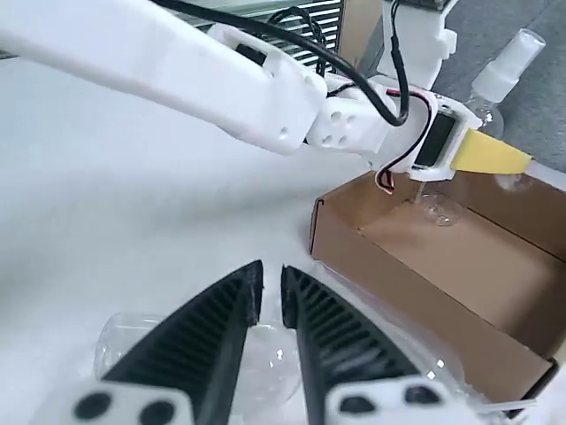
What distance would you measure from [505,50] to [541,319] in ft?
0.55

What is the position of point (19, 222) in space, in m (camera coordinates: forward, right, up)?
(0.291, -0.198, -0.007)

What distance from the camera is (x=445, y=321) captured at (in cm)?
21.3

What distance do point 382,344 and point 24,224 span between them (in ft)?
0.96

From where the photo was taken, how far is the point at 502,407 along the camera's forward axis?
19.9 centimetres

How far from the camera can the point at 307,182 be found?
35.4cm

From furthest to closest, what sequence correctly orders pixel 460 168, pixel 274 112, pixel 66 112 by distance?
pixel 66 112, pixel 460 168, pixel 274 112

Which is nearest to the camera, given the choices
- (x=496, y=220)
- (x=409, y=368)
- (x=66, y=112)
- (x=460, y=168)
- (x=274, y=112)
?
(x=409, y=368)

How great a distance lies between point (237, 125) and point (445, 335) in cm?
15.6

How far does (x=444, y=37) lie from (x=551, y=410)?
0.21 m

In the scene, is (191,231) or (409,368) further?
(191,231)

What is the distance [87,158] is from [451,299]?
31.8 centimetres

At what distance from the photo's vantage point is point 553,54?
0.36m

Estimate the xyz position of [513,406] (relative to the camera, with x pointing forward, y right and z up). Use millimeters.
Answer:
(193, 107, -94)

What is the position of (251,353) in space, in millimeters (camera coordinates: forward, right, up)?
(229, -23, -81)

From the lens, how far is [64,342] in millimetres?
225

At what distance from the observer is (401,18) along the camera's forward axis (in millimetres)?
211

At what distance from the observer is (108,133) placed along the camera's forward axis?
15.28 inches

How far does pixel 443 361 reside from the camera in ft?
0.71

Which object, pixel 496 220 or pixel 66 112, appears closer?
pixel 496 220

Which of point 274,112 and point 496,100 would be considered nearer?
point 274,112

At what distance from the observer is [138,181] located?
1.109 ft

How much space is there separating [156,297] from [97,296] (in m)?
0.04
